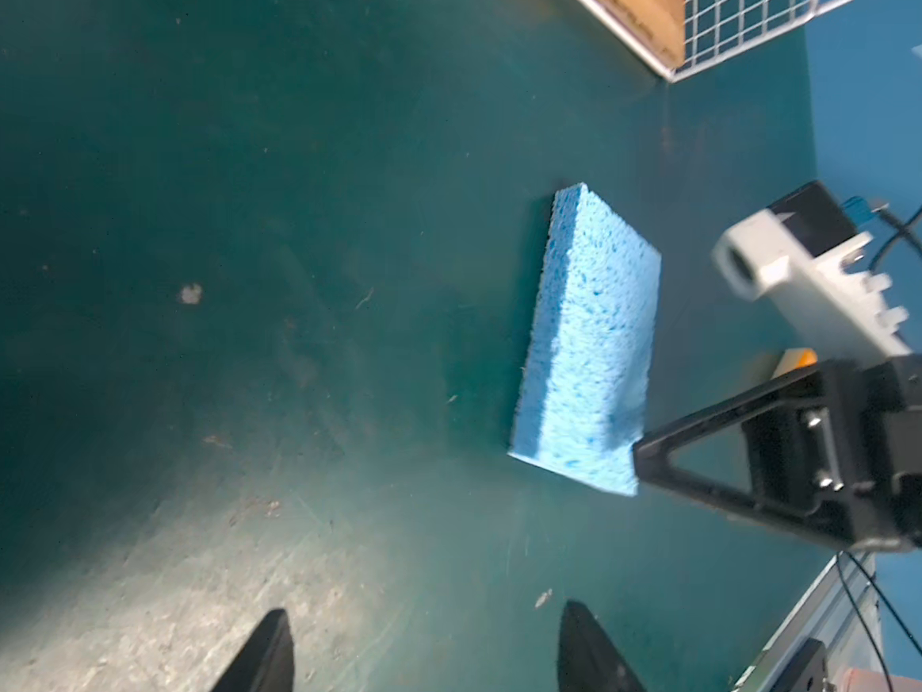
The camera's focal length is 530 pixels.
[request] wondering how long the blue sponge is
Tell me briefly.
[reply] The longest visible dimension of the blue sponge is 4.6 in.
